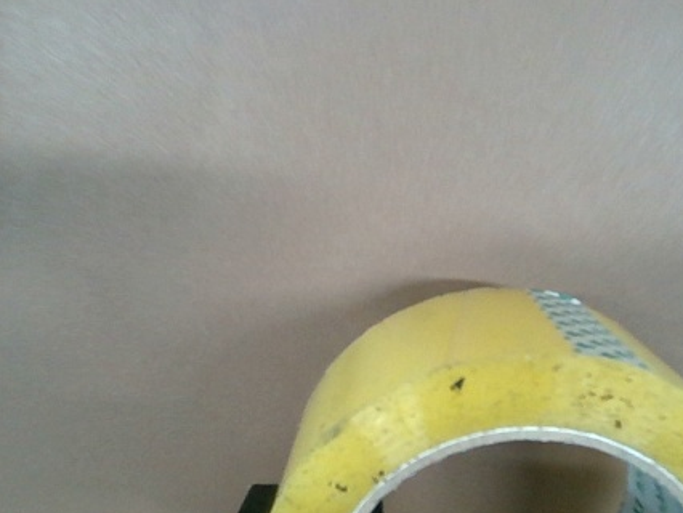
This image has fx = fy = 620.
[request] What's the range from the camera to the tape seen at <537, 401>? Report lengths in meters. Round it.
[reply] 0.11m.
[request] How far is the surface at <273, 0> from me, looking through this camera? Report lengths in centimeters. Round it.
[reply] The surface at <273, 0> sits about 18cm away.
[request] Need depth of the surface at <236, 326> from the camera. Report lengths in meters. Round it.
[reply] About 0.19m from the camera.
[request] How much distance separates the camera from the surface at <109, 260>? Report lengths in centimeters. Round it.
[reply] I'd estimate 19cm.
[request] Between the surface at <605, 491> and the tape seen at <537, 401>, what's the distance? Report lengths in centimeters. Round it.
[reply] Around 10cm.
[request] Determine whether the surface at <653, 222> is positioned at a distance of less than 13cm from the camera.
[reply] no
